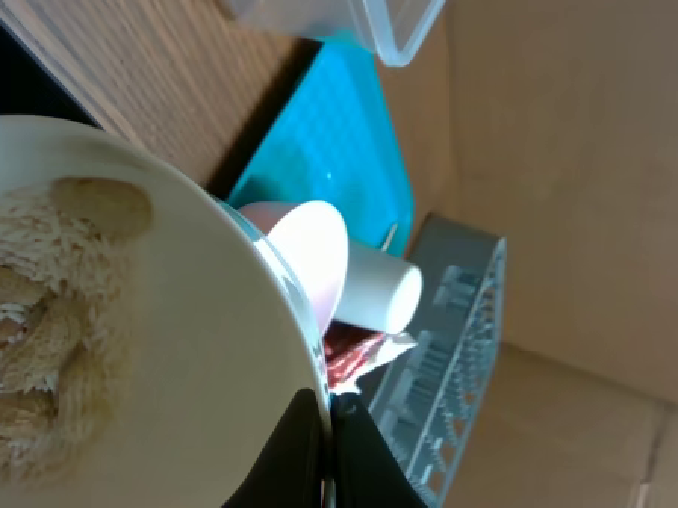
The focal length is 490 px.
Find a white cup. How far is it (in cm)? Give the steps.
Location: (383, 280)
Opposite edges: (370, 328), (388, 256)
Size in pixels = sqrt((388 - 370)^2 + (328 - 256)^2) = 74 px
Physical size: about 5.7 cm
Depth = focal length * physical size / size in pixels = 490 * 5.7 / 74 = 37.7 cm
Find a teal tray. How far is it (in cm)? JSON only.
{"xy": [327, 159], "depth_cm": 38.9}
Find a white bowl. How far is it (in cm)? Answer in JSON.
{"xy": [229, 348], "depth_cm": 11.8}
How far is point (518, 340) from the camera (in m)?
1.207
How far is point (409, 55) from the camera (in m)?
0.231
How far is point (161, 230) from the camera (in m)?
0.117
